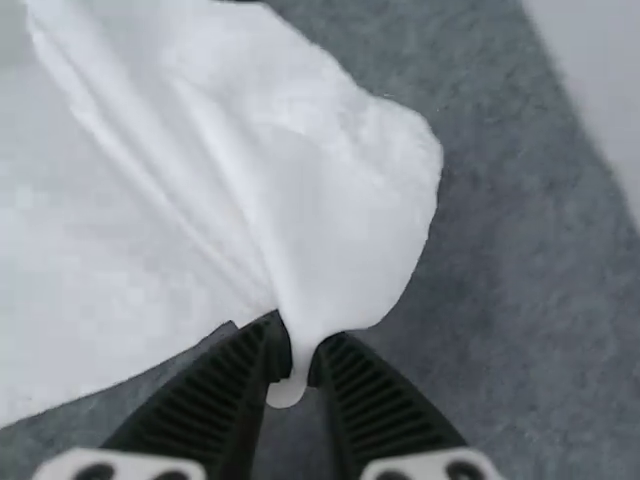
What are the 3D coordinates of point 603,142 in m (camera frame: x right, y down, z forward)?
(0.193, -0.069, 0.319)

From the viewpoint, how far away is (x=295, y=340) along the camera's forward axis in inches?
5.00

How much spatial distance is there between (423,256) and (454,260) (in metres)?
0.023

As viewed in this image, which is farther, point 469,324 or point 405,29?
point 469,324

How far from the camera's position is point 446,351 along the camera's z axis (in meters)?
0.294

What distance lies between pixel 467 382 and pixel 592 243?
0.138 meters

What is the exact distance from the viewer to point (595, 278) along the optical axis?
33.4 cm

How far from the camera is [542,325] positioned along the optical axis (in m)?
0.320

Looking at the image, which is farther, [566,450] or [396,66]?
[566,450]

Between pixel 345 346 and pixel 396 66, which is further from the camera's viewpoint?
pixel 396 66

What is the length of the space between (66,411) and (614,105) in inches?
14.54

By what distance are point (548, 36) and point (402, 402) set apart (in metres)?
0.292

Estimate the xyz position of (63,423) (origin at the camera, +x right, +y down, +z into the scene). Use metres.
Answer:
(-0.131, 0.090, 0.223)

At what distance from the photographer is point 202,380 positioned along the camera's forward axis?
0.310 ft

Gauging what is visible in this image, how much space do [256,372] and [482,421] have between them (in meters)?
0.261

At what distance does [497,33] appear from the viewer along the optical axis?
0.932 feet

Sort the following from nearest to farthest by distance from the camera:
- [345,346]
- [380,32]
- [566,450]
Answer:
1. [345,346]
2. [380,32]
3. [566,450]

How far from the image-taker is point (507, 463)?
1.063 feet

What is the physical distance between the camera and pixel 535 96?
299 millimetres

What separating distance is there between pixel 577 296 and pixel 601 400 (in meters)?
0.091

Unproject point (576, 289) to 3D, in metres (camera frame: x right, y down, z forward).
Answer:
(0.179, 0.035, 0.328)

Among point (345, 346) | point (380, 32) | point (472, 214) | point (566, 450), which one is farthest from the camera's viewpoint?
point (566, 450)

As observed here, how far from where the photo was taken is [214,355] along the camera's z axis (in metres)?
0.103
